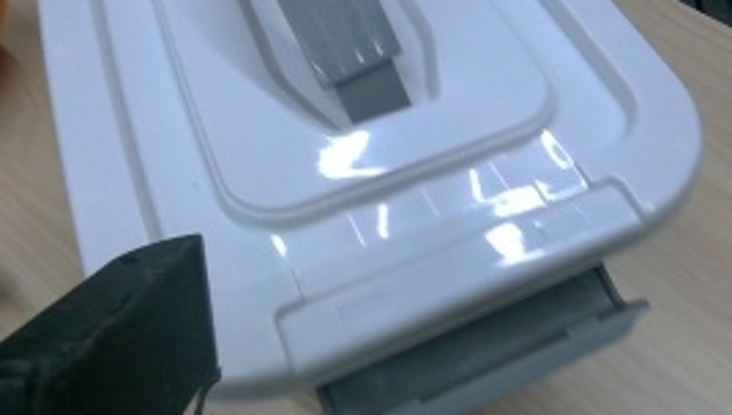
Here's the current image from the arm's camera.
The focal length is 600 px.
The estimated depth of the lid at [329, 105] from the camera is 6.9 in.
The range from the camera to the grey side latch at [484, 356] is 6.0 in.
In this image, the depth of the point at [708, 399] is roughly 9.4 in.
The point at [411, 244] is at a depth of 5.8 in.
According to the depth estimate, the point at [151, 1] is 8.1 in from the camera.
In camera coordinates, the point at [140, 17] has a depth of 8.0 in.
